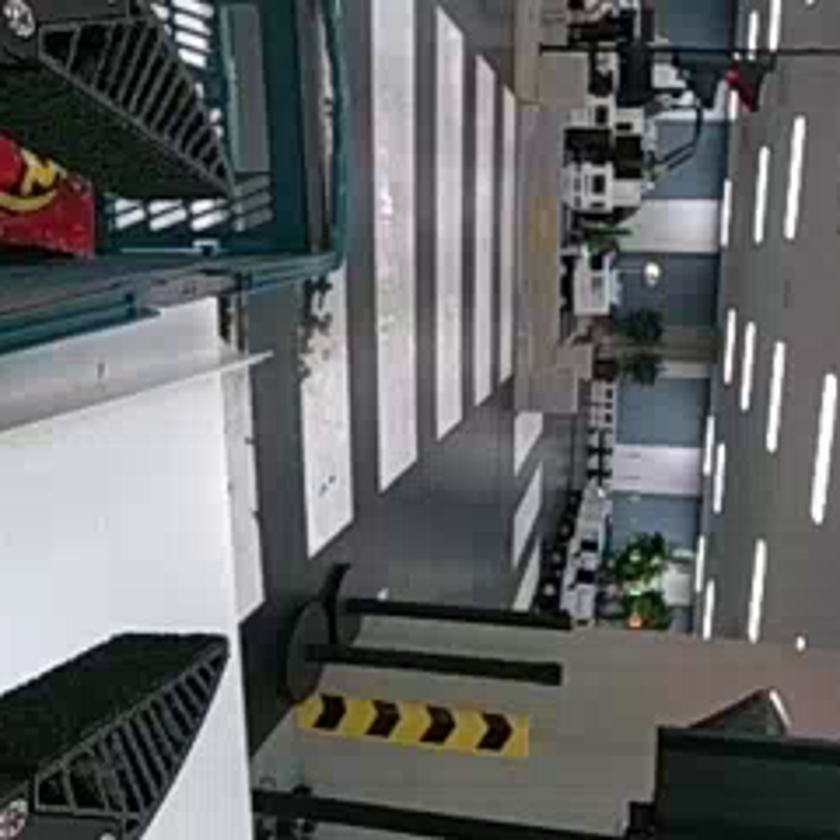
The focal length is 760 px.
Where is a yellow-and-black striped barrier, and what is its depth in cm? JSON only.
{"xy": [393, 722], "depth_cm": 249.1}
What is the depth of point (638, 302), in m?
11.42
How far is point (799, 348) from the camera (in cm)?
733.5
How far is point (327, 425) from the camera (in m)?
2.68
